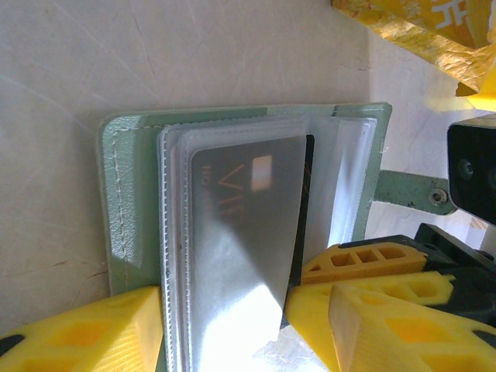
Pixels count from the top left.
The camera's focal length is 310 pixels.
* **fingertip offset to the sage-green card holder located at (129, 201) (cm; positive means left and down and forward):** (3.0, -3.4, 0.1)
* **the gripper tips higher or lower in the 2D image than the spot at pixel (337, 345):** higher
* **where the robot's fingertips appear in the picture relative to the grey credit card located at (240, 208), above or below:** below
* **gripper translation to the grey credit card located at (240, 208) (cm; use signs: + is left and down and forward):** (0.2, -2.4, 1.5)
